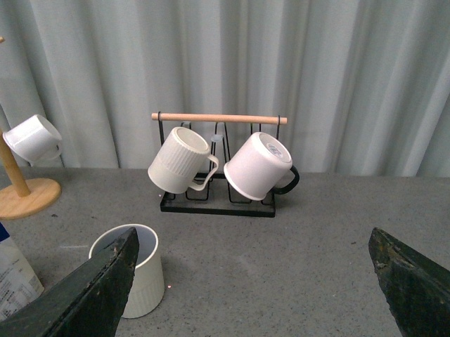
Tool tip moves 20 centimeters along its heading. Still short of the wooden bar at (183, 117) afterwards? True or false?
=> true
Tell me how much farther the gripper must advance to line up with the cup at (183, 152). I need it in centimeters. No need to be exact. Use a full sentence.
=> Along where the gripper points, the separation between its tips and the cup at (183, 152) is 34 centimeters.
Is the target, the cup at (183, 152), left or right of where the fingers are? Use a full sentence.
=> To reach the cup at (183, 152), the hand has to go left.
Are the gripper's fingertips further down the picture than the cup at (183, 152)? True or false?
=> True.
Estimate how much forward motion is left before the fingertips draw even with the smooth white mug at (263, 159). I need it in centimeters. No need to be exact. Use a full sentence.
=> The smooth white mug at (263, 159) lies ahead of the gripper tips, along the gripper axis, by 32 centimeters.
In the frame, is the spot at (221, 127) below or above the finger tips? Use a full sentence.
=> In the frame, the spot at (221, 127) is above the finger tips.
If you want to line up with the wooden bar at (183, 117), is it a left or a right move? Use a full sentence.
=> With the gripper as reference, the wooden bar at (183, 117) sits to the left.
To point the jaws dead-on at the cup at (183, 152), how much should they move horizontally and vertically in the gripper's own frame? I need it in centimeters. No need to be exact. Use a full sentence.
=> The alignment correction needed for the cup at (183, 152) in gripper coordinates is 8 centimeters to the left and 13 centimeters down.
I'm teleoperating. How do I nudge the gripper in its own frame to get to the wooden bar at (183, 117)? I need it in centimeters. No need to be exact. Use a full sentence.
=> The TCP reaches the wooden bar at (183, 117) after a tool-frame translation of 9 centimeters to the left, 10 centimeters down and 42 centimeters forward.
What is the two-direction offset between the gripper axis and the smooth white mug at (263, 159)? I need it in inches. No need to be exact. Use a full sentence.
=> In gripper coordinates, pointing the fingers straight at the smooth white mug at (263, 159) calls for a shift of 2 inches to the right and 5 inches down.
